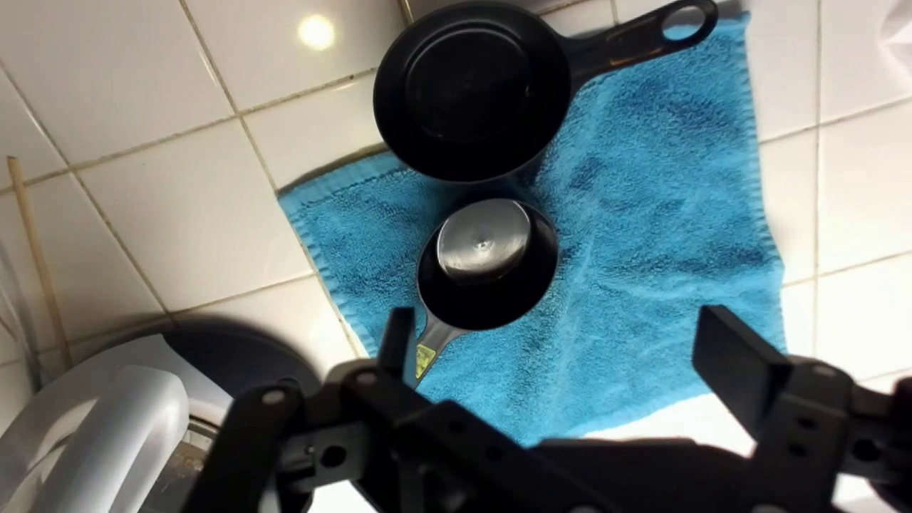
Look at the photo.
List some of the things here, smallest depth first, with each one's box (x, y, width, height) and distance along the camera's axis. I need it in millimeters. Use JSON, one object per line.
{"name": "small black pan", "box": [373, 0, 345, 183], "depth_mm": 296}
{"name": "blue towel", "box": [280, 15, 504, 430], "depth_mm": 331}
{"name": "small black pan", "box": [416, 199, 143, 184], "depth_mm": 347}
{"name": "thin wooden stick", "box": [6, 156, 67, 213], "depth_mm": 355}

